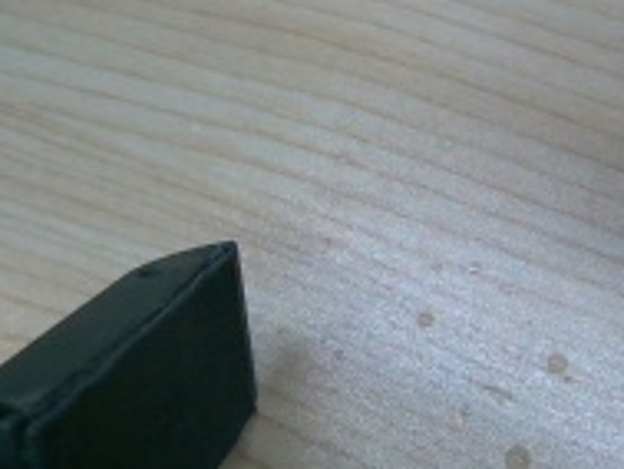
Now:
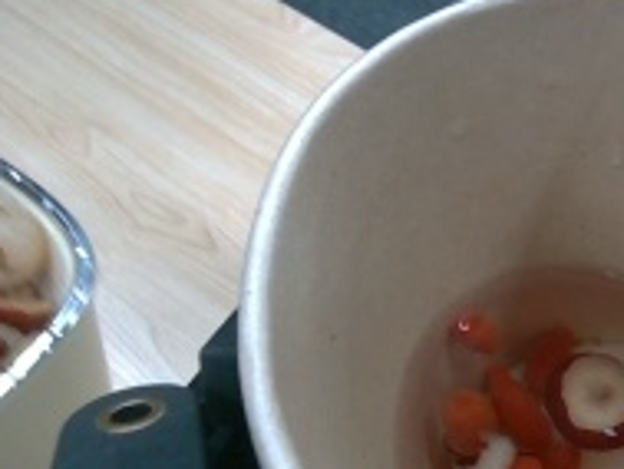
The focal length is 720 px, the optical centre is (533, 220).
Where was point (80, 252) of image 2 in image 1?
out of view
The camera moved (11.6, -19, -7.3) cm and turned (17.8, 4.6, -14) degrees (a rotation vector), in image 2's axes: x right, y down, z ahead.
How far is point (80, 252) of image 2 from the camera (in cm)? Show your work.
In image 1: out of view, so can't triangulate
Depth ≈ 19.8 cm
